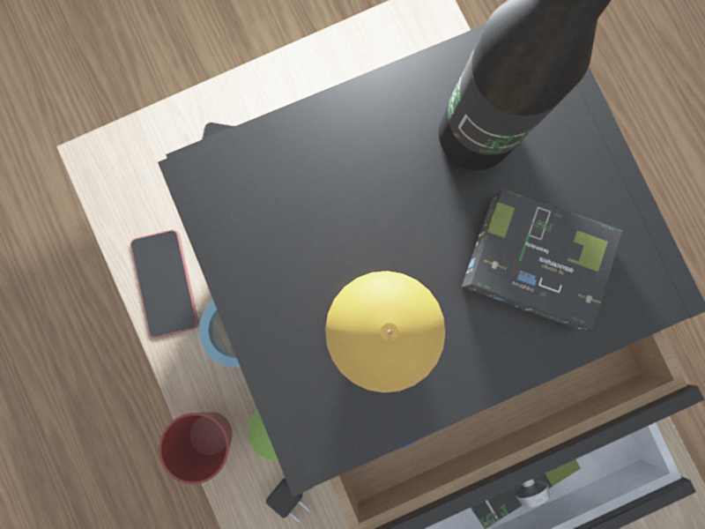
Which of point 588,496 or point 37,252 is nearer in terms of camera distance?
point 588,496

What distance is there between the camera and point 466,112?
1.159ft

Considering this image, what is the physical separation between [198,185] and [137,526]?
1206 mm

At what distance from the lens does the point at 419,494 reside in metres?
0.440

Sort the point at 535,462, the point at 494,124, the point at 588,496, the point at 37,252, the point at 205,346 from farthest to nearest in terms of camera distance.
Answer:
the point at 37,252 > the point at 205,346 > the point at 588,496 > the point at 535,462 > the point at 494,124

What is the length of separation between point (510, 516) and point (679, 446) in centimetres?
34.5

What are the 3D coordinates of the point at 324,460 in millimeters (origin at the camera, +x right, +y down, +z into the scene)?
(-21, 145, 409)

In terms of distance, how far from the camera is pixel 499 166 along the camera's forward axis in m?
0.434

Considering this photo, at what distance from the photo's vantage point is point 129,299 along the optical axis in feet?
2.519

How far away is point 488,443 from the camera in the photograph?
488 mm

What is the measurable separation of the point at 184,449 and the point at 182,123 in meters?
0.450

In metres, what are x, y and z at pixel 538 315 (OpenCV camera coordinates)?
(0.142, 0.039, 0.422)

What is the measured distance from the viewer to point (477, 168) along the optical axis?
430 mm

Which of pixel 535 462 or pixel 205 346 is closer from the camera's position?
pixel 535 462

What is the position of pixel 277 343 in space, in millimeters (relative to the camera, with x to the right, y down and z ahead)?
(-57, 59, 417)

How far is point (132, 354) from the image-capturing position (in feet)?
4.508

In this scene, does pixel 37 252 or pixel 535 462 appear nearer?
pixel 535 462

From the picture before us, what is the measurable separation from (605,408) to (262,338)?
0.929 ft

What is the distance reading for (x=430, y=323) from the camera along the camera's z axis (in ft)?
1.161

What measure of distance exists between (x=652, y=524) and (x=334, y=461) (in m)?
0.577

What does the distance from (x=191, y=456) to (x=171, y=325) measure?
0.174 meters

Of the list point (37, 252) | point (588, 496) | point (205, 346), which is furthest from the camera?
point (37, 252)

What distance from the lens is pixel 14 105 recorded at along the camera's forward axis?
4.707 feet
